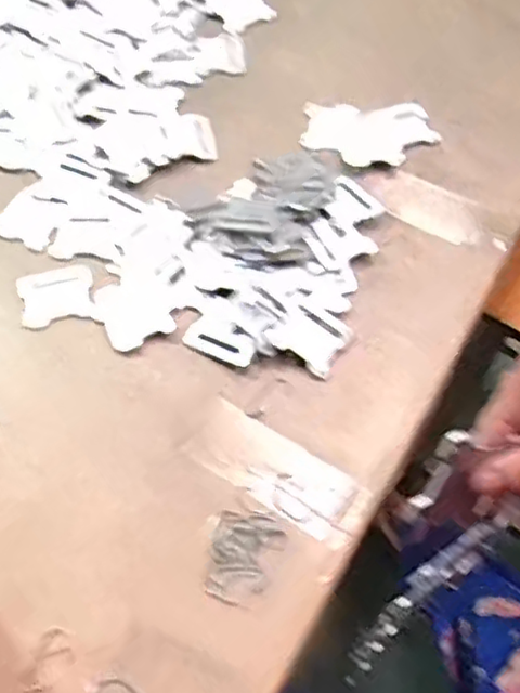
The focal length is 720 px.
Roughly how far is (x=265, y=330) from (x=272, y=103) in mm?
239

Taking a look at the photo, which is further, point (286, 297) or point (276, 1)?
point (276, 1)

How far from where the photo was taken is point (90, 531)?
477 mm

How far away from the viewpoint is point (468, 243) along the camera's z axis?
568mm

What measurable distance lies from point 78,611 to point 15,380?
0.167 metres

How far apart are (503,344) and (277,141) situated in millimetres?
306

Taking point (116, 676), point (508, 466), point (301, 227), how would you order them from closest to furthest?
point (508, 466), point (116, 676), point (301, 227)

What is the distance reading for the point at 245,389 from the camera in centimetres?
51.4

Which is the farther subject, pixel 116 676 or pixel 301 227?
pixel 301 227

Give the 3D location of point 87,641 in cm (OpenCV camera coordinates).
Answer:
(-10.3, 17.6, 44.6)

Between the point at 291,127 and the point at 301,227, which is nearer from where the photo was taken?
the point at 301,227

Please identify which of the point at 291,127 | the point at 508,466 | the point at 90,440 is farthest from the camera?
the point at 291,127

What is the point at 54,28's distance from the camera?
0.642 metres

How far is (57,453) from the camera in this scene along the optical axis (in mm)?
502

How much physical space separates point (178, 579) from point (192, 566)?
0.011 m

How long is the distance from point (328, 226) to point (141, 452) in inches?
8.77

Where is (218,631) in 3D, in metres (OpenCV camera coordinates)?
(-0.025, 0.171, 0.448)

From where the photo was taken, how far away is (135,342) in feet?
1.737

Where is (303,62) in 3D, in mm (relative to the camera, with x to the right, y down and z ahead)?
(42, -274, 682)

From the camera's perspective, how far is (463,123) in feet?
2.027

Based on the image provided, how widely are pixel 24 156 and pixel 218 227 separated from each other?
0.187 meters

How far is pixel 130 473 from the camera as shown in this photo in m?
0.490

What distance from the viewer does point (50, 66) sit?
2.052 feet
